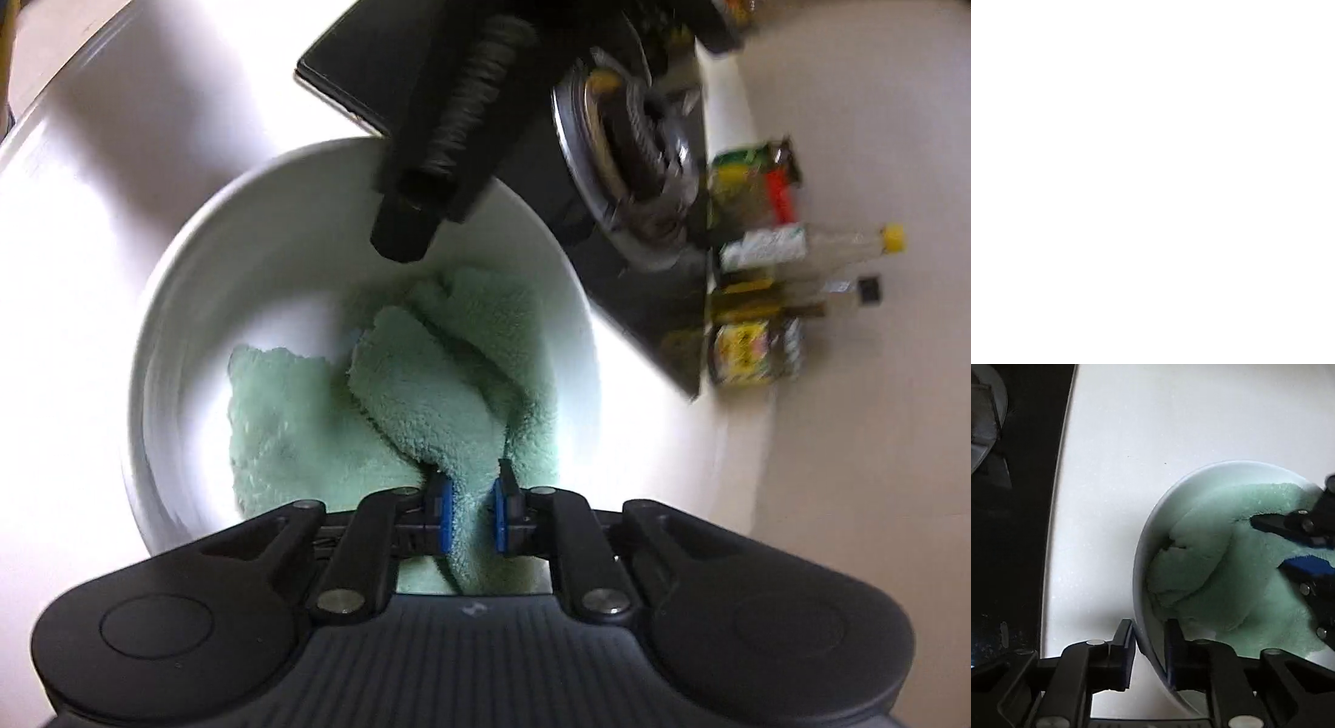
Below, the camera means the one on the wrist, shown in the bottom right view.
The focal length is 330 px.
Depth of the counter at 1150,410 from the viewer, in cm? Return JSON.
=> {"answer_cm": 27.9}
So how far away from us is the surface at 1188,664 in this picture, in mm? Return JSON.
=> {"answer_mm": 94}
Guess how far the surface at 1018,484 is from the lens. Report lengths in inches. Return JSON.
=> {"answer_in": 8.6}
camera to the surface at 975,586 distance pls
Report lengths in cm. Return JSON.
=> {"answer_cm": 18.5}
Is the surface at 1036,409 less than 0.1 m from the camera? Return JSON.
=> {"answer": false}
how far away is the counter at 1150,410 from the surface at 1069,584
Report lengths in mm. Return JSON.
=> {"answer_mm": 172}
